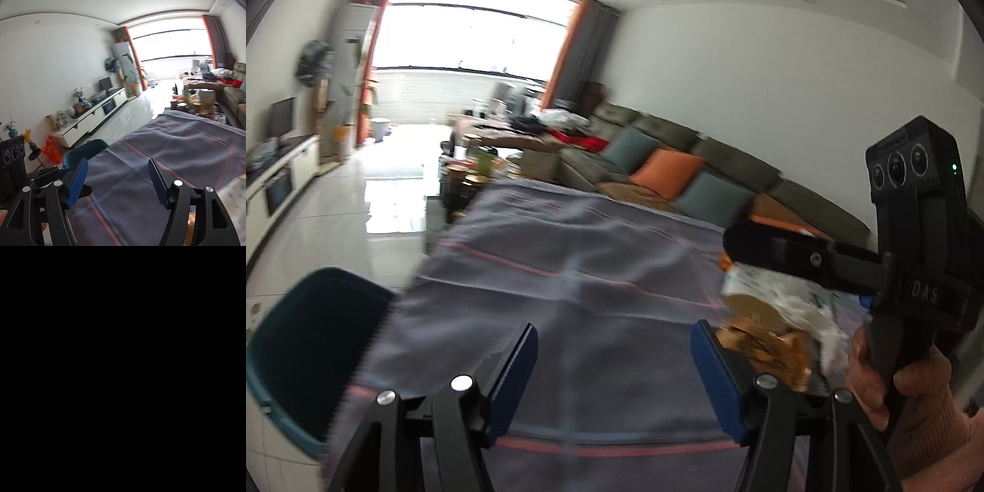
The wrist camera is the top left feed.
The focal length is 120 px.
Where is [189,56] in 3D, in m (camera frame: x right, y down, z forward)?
(2.593, -2.597, 3.416)

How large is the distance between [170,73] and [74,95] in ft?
12.25

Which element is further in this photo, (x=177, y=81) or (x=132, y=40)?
(x=177, y=81)

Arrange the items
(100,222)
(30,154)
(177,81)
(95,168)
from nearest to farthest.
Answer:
(100,222)
(95,168)
(30,154)
(177,81)

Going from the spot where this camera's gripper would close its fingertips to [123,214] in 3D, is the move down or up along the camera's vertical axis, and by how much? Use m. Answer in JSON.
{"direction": "down", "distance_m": 0.114}

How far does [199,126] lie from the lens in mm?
291

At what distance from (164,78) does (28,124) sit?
181.32 inches

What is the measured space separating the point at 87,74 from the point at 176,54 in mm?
3610

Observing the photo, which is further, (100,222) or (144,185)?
(144,185)

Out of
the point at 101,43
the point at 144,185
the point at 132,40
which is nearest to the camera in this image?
the point at 144,185

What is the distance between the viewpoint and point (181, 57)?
141.87 inches

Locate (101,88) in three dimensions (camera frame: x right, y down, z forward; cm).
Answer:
(-51.6, -84.2, 267.7)

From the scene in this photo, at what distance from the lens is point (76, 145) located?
179.2 centimetres

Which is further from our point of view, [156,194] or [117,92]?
[117,92]

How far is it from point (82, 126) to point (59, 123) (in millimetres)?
389

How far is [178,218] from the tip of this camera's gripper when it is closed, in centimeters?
9.4

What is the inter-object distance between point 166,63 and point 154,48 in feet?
2.68

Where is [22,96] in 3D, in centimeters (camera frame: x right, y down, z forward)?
(-146.1, -42.6, 120.5)

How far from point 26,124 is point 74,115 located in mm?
857

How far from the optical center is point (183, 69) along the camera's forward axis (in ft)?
12.30

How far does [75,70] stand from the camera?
6.682ft

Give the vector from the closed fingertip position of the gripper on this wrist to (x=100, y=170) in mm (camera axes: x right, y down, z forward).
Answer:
(-47, 69, 131)

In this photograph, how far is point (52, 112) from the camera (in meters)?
1.66

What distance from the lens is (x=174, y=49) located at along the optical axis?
11.848 ft

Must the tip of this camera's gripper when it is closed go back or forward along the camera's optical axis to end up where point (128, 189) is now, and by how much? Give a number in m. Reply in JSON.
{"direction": "forward", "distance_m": 0.073}

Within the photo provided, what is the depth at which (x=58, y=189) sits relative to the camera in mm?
60

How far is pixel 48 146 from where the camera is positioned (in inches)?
55.57
